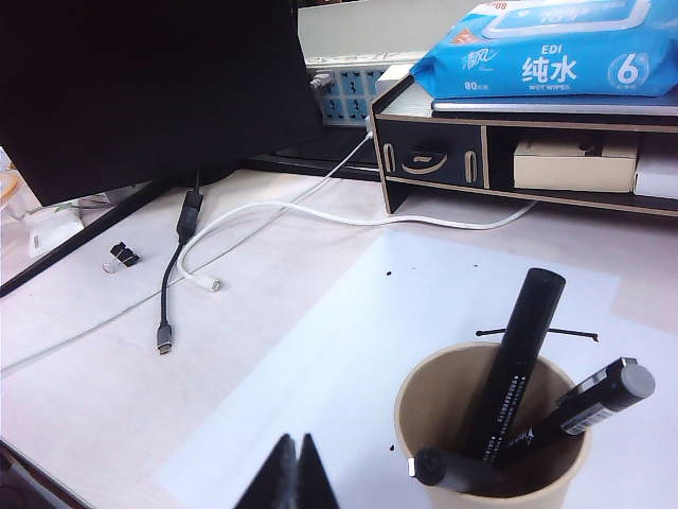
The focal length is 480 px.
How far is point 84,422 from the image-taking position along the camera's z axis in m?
0.363

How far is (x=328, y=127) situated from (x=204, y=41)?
265 millimetres

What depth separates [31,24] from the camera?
0.480 meters

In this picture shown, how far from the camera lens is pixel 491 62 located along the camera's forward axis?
373mm

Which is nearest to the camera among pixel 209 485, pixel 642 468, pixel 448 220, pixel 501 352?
pixel 501 352

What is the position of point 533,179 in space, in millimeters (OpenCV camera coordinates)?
(159, -62, 409)

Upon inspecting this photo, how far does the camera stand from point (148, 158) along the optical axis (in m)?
0.578

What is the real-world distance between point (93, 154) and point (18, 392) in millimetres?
286

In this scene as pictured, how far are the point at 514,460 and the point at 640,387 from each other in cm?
8.3

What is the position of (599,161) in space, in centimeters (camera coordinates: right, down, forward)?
(19.8, -7.1, 37.7)

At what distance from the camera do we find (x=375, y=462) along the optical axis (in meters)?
0.289

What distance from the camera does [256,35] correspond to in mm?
507

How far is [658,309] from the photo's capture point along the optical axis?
13.35 inches

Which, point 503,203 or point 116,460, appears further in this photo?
point 503,203

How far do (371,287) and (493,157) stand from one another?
153mm

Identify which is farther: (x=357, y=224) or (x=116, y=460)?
(x=357, y=224)

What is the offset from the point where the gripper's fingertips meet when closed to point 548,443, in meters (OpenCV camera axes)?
(0.089, 0.038, 0.096)

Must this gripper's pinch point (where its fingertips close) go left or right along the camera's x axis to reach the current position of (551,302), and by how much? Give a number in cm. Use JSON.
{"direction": "right", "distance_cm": 9.2}

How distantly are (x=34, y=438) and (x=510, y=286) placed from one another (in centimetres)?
38.2

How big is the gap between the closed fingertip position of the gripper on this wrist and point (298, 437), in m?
0.235

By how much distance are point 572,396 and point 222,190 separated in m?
0.548

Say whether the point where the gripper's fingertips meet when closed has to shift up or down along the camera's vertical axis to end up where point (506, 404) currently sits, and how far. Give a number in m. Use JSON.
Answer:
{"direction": "down", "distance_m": 0.028}

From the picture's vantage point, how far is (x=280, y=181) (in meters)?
0.631

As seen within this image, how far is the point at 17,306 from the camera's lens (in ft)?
1.692

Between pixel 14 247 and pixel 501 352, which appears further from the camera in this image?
pixel 14 247

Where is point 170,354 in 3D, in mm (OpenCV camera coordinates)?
(-146, 85, 404)

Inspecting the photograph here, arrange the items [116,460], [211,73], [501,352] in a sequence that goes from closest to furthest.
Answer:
[501,352]
[116,460]
[211,73]
